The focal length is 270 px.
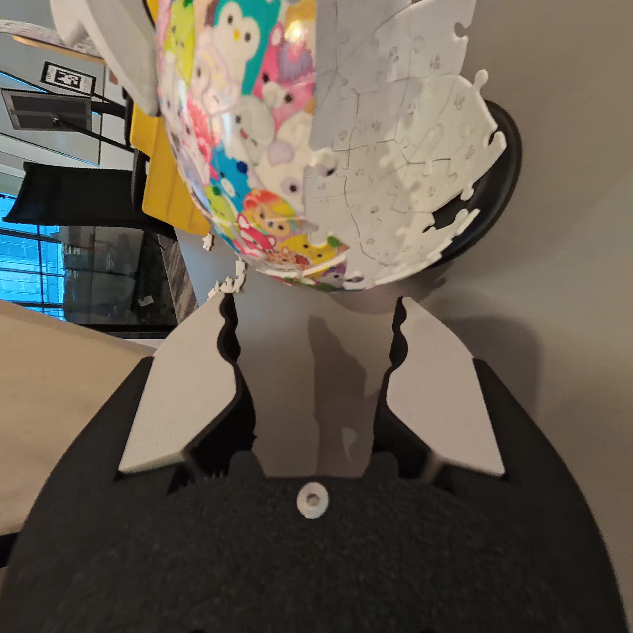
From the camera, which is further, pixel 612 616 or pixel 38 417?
pixel 38 417

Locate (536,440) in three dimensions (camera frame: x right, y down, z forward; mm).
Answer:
(53, 30, 64)

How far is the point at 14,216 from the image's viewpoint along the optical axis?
871 millimetres

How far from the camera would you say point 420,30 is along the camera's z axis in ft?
0.266

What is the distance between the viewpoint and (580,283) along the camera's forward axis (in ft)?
0.339

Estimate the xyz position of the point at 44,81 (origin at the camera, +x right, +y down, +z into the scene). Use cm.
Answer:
(-196.9, -169.7, 192.1)

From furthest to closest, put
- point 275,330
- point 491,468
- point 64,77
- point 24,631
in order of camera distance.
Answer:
point 64,77, point 275,330, point 491,468, point 24,631

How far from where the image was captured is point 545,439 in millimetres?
64

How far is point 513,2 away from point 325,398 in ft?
0.794

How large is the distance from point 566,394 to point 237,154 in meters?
0.143

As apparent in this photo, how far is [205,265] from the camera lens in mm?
433

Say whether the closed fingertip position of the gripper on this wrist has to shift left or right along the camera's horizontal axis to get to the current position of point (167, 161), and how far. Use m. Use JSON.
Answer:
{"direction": "left", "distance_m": 0.150}

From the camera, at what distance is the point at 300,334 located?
236 millimetres

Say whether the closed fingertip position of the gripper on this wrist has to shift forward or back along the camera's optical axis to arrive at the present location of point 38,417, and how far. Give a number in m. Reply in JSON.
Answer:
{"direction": "forward", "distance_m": 0.080}

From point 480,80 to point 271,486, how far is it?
0.470ft

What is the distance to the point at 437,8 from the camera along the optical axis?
0.269 feet

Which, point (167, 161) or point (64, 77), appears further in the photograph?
point (64, 77)

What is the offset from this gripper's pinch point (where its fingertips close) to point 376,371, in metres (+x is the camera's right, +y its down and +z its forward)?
(0.040, 0.046, 0.030)

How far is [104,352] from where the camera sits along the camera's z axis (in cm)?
29.8

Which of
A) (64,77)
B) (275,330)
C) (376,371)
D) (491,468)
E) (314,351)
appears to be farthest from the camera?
(64,77)

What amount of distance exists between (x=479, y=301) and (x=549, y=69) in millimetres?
102

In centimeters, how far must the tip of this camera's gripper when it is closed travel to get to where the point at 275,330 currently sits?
13.2

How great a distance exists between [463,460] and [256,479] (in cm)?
4.5

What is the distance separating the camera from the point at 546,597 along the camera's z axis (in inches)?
1.54

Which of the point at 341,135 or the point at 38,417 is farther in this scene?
the point at 38,417

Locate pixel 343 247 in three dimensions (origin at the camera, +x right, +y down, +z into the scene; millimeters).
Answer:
(8, -21, 83)

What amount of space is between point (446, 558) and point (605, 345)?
10.5cm
